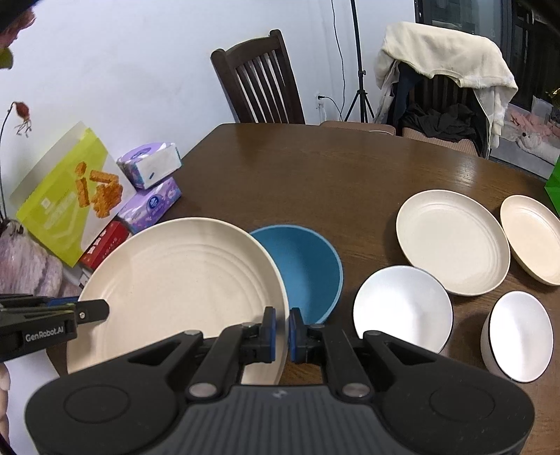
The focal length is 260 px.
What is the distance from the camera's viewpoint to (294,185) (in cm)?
48.2

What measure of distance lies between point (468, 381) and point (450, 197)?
0.418 m

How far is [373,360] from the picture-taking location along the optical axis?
7.4 cm

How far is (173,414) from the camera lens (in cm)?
4.4

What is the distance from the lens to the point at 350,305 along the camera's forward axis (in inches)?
12.76

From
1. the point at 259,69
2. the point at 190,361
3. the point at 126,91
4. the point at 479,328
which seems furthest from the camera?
the point at 259,69

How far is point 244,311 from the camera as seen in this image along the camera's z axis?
168 mm

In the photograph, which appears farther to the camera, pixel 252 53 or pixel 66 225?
pixel 252 53

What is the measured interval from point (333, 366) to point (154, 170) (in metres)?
0.492

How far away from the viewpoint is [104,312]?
0.177 m

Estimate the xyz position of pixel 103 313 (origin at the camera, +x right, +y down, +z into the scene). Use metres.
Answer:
(-0.148, 0.051, 0.176)

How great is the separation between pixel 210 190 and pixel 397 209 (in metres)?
0.372

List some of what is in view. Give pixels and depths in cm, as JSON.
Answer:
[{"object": "blue bowl", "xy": [308, 273], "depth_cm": 34.1}, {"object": "large cream plate", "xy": [182, 280], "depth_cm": 19.0}]

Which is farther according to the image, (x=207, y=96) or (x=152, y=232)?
(x=207, y=96)

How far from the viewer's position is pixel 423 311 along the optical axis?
270 millimetres

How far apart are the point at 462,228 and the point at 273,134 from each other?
1.619 feet

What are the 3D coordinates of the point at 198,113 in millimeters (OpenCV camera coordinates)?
(-240, -404, 653)

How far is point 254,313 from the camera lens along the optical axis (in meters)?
0.165
